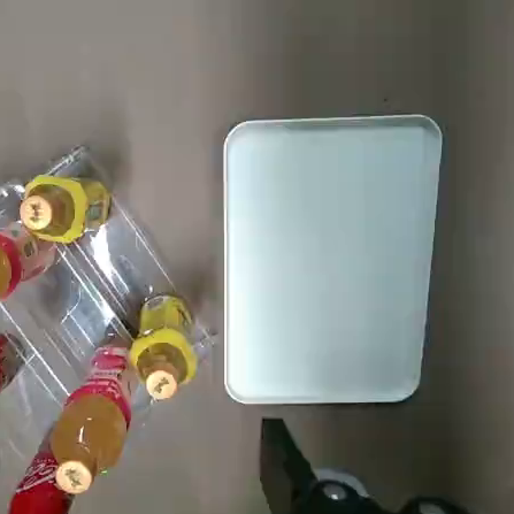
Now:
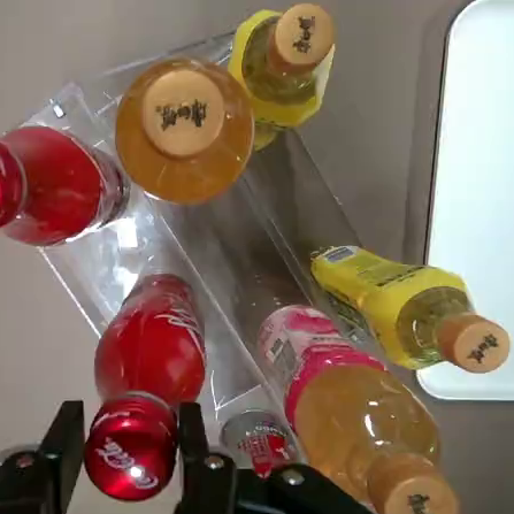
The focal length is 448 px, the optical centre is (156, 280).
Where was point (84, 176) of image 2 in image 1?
out of view
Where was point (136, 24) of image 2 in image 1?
[5, 139]
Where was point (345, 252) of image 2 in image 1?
[159, 302]
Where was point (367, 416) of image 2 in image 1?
[81, 427]
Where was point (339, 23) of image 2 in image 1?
[150, 136]
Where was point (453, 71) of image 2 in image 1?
[233, 169]
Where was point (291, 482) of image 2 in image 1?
on the gripper
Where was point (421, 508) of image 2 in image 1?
[72, 476]
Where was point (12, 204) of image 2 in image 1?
out of view
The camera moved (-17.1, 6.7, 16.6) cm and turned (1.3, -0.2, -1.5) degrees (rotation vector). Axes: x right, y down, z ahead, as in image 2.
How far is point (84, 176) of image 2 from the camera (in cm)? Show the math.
In image 1: out of view, so can't triangulate
Estimated depth ≈ 18.0 cm
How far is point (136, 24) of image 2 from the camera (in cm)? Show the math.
In image 1: (5, 139)
Lens distortion: small
With the camera's turn undone = (5, 139) rotated by (-1.3, 0.2, 1.5) degrees = (11, 146)
Shift in x = 11 − 136 = -125 px
Pixels from centre = 11 − 156 = -145 px
Depth = (focal length × move right − pixels from centre × move ahead) / shift = (448 × (-17.1) − (-145) × 16.6) / (-125) = (-7660.8 − (-2407)) / (-125) = -5253.8 / (-125) = 42.0 cm
